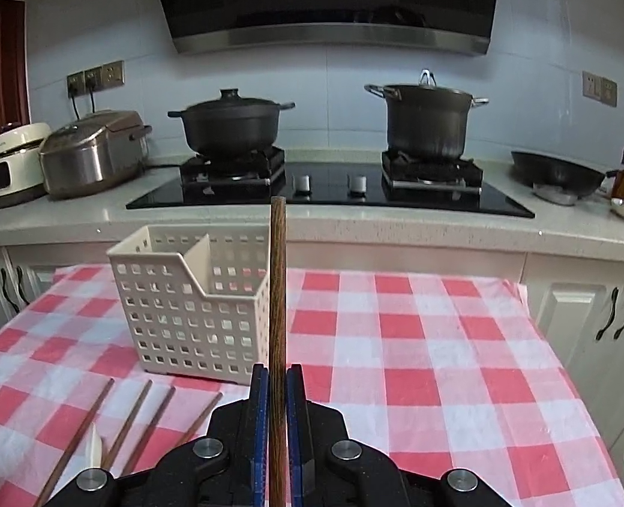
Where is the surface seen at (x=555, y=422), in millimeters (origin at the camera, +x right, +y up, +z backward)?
(254, -162, -287)

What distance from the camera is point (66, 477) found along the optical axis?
0.736ft

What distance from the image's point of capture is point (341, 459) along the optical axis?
0.068 metres

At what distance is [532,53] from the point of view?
922mm

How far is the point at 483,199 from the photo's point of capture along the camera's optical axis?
27.40 inches

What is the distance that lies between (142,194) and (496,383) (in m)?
0.778

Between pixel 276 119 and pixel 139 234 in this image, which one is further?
pixel 276 119

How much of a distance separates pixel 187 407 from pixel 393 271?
15.80 inches

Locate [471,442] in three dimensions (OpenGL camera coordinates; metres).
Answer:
(0.149, -0.165, -0.281)

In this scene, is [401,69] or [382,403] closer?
[382,403]

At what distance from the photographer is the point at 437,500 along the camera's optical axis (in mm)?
60

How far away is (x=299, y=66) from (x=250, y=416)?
111.8 centimetres

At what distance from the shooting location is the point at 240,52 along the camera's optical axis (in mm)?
1011

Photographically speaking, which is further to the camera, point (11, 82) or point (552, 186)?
point (11, 82)

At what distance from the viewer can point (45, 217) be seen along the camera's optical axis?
0.688 metres

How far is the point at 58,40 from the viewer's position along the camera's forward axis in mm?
982

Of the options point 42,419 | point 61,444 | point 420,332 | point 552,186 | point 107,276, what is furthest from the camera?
point 552,186

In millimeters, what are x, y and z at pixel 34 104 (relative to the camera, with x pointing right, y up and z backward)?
(-1078, 633, -1085)

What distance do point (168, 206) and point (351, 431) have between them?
0.534 m

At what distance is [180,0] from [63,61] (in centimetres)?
60.1

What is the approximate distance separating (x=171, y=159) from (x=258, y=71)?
404 millimetres

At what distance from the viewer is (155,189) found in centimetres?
79.2

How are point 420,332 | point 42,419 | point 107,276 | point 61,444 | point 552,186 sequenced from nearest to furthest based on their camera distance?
point 61,444 < point 42,419 < point 420,332 < point 107,276 < point 552,186
